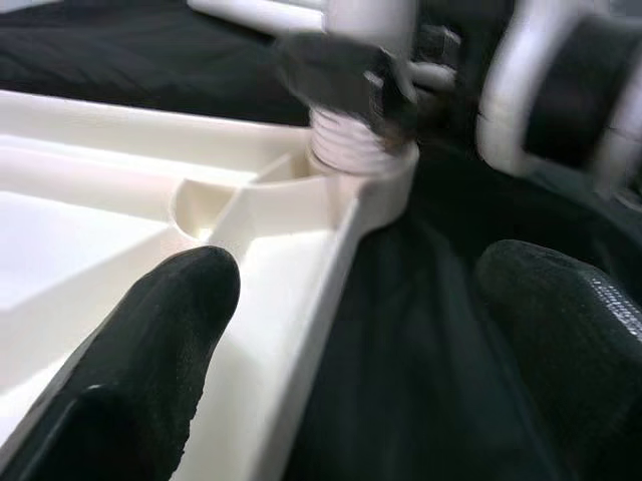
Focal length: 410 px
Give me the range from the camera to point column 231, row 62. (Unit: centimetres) roughly 36.5 cm
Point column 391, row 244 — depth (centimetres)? roughly 21.5 cm
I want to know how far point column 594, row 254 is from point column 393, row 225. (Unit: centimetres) roughly 10.1 cm
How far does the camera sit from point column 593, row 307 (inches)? roughly 2.6 in
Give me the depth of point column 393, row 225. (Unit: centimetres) roughly 22.3 cm
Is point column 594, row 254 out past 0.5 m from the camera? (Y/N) N
